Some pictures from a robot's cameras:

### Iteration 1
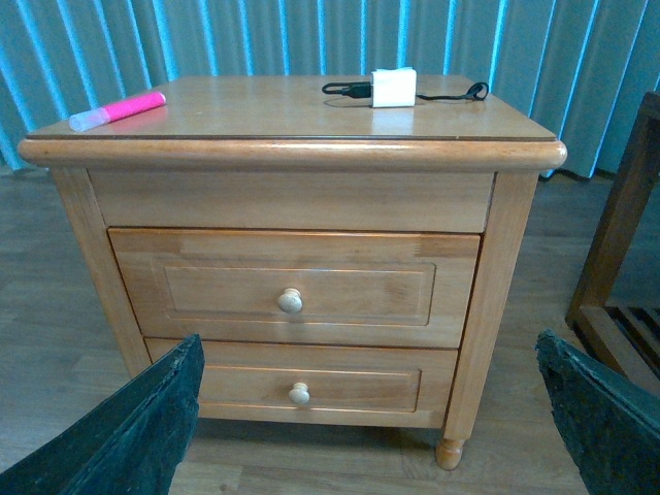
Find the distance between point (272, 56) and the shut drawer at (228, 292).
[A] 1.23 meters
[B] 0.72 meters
A

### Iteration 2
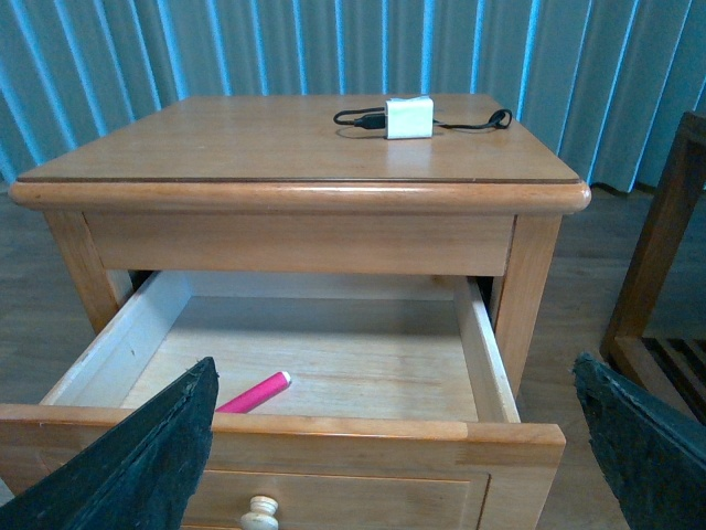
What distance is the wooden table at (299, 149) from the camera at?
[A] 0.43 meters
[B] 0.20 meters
A
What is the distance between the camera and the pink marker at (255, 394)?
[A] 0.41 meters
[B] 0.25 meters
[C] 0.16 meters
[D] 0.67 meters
A
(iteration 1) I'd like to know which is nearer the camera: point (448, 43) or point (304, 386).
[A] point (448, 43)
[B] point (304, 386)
B
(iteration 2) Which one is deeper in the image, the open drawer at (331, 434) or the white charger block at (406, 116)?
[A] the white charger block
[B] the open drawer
A

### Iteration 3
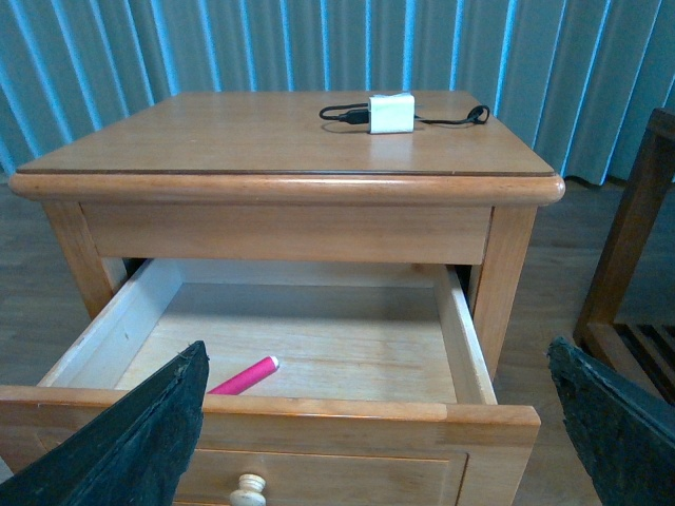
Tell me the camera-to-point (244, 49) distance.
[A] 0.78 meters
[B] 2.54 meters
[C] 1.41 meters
C
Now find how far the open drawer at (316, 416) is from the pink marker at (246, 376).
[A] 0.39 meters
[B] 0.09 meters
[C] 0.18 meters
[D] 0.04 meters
C
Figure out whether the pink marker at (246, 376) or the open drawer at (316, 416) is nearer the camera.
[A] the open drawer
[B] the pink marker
A
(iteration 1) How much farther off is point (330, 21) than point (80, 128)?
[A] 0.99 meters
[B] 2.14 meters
A
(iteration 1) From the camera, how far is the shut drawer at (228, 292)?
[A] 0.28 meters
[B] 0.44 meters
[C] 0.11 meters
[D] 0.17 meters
B
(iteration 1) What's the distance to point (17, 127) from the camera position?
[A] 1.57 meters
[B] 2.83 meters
A
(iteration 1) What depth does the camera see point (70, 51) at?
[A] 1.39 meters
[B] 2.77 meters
A
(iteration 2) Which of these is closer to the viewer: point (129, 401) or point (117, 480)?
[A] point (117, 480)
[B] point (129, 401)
A
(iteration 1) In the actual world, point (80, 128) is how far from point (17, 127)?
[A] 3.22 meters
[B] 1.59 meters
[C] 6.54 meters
B
